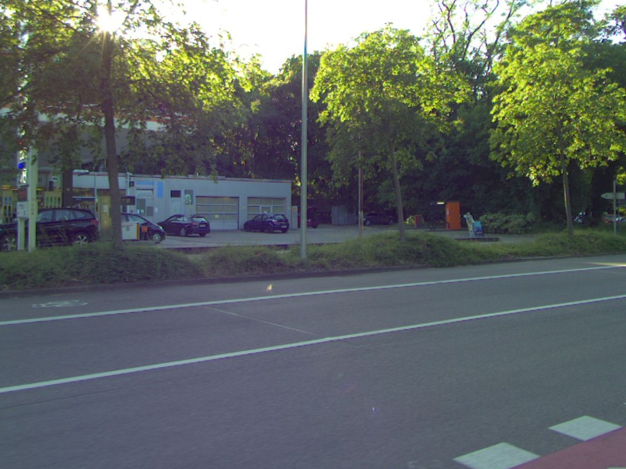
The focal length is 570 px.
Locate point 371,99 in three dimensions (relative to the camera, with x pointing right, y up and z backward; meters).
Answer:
(1.65, 3.80, -16.87)

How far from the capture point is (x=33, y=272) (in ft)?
34.8

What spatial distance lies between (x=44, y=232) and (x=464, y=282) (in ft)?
28.8

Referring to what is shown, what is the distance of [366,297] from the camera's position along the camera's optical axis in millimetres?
9662

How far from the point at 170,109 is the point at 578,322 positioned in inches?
420

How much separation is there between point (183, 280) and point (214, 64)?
4.54 m

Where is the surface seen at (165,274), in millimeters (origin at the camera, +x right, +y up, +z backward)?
(-3269, -870, -12341)

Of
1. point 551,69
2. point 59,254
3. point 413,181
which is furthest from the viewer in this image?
point 413,181

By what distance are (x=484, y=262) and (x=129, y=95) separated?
36.0 ft

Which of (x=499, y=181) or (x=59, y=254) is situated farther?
(x=499, y=181)

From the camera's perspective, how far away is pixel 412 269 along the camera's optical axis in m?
15.1

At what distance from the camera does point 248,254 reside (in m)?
14.4

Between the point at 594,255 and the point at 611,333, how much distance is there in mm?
14154

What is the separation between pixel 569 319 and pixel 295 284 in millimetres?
4889

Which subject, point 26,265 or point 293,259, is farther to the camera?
point 293,259

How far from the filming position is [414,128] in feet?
55.4

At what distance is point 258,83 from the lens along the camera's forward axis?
66558mm

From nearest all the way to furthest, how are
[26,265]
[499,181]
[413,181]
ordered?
1. [26,265]
2. [499,181]
3. [413,181]

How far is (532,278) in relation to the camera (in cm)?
1287

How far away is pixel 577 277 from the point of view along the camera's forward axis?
13.2m

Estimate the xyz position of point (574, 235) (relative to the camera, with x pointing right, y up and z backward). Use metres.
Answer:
(10.11, 0.02, -24.28)

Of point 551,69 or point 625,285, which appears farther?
point 551,69

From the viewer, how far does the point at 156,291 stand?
33.9 ft
